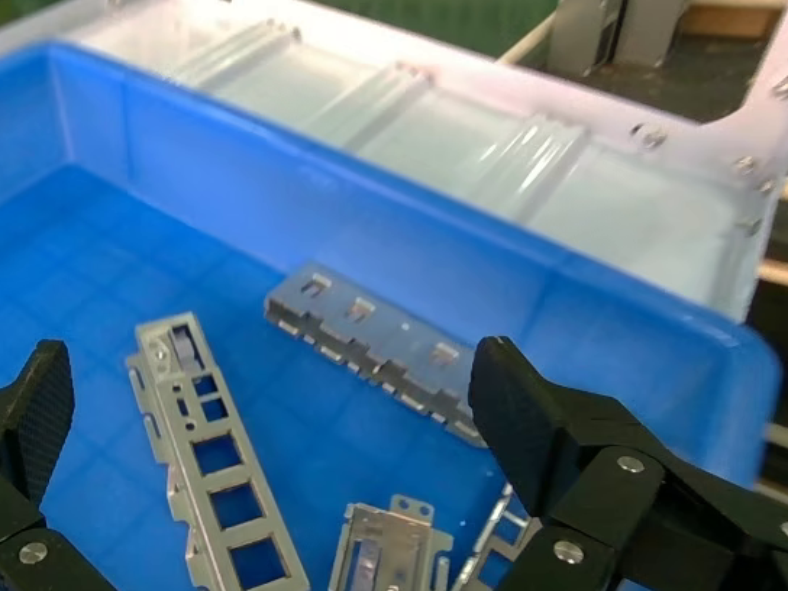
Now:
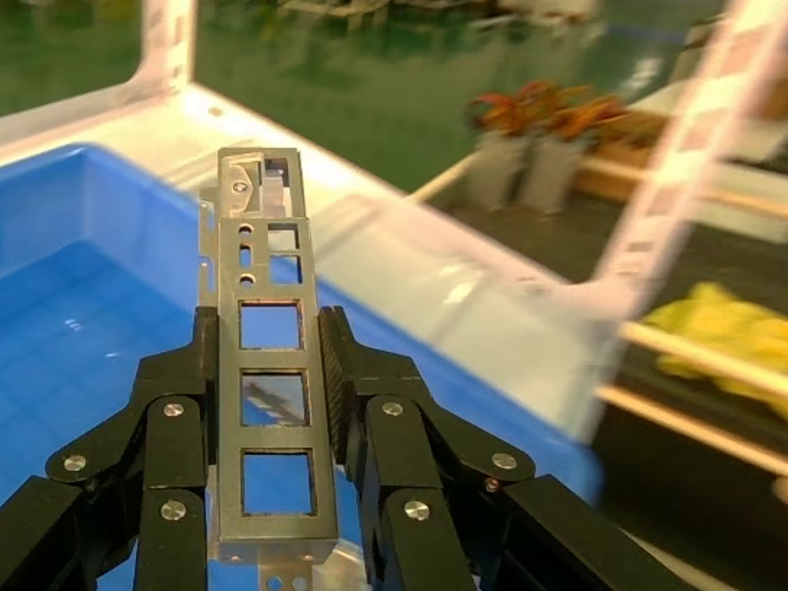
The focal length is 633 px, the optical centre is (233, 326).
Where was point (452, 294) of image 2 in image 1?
[540, 161]
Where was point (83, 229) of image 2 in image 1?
[66, 151]
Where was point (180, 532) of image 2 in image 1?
on the gripper
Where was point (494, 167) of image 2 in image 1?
[584, 21]
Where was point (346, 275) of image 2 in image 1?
[399, 157]
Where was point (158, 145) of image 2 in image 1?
[161, 45]
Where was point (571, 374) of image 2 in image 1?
[718, 239]
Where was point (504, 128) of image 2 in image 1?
out of view
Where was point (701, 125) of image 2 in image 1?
out of view
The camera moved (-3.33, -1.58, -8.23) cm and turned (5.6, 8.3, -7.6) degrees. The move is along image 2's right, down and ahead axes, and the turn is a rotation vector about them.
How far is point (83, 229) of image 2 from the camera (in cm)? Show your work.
Same point in image 1: (66, 151)
Lens distortion: small
With the camera's turn undone = (66, 151) rotated by (-5.6, -8.3, 7.6) degrees = (-9, 182)
Parallax in x = -9 − 83 = -92 px
Pixels from centre = -9 − 233 = -242 px
Depth = (focal length × move right − pixels from centre × move ahead) ÷ parallax = (633 × (-3.33) − (-242) × (-8.23)) ÷ (-92) = (-2107.89 − 1991.66) ÷ (-92) = -4099.55 ÷ (-92) = 44.6 cm
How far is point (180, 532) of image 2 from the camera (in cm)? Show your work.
Same point in image 1: it moves with the camera, so can't triangulate
Depth ≈ 9.2 cm
